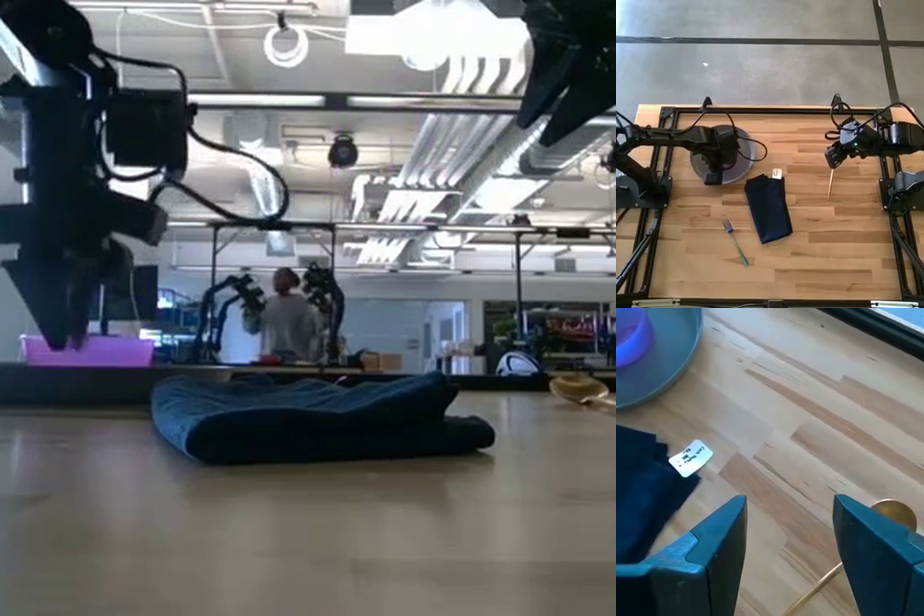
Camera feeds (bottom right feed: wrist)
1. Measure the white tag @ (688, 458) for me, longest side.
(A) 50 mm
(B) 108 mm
(A) 50 mm
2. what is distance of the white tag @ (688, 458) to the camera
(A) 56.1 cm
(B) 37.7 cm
(B) 37.7 cm
